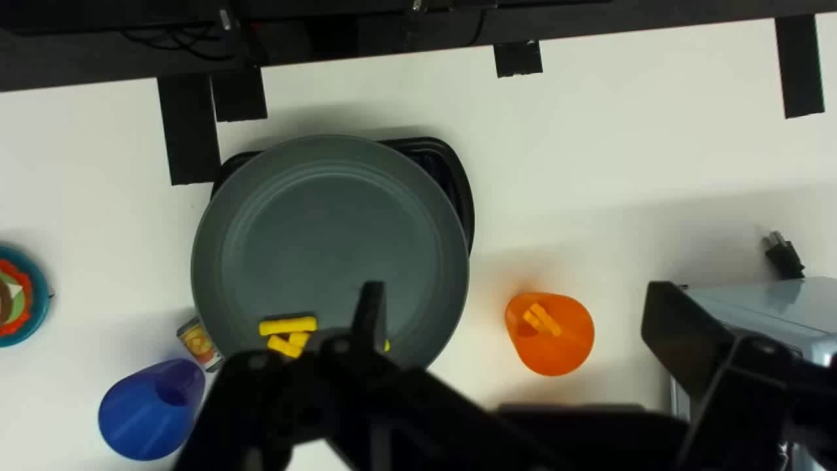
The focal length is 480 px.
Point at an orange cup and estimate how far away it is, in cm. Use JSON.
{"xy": [547, 318], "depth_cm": 44.9}
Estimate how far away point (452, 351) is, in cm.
52.1
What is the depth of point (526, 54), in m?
0.496
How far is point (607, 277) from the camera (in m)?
0.532
